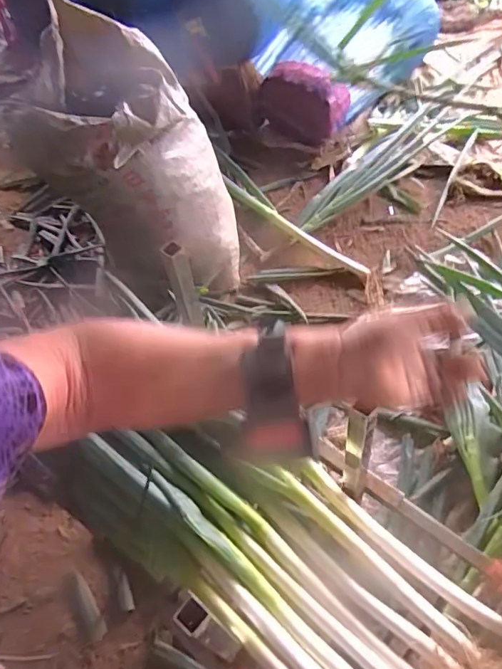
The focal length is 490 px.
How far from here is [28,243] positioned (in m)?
1.49

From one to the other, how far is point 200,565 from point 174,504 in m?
0.09

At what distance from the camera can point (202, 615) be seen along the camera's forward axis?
0.43m

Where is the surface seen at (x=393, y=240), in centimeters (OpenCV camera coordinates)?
(36.0, -23.5, 124.2)

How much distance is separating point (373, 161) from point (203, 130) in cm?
46.3

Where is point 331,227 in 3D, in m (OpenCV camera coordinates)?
(0.210, -0.277, 1.285)

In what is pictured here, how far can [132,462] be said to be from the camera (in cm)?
70.5

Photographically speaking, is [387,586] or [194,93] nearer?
[387,586]

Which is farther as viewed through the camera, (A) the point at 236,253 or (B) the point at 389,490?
(A) the point at 236,253

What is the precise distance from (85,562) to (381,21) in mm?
1534

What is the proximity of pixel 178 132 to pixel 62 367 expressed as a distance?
857 millimetres

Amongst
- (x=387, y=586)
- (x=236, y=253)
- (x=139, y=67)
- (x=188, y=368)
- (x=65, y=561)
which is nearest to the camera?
(x=188, y=368)

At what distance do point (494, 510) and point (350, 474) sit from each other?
23.7 cm

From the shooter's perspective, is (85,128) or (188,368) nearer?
(188,368)

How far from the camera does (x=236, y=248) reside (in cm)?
123.2

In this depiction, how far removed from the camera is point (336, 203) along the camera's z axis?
4.265 ft

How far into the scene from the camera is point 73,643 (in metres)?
0.77

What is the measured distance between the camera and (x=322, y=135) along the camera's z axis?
142.0 centimetres

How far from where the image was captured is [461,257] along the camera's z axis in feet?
3.83

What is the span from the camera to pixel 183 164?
3.542 feet

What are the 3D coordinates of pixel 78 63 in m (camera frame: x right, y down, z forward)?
(-0.369, -0.579, 1.081)

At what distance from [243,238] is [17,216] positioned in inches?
29.77

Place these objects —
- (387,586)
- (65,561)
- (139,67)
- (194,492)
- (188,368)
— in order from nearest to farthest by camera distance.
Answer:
(188,368) → (387,586) → (194,492) → (65,561) → (139,67)
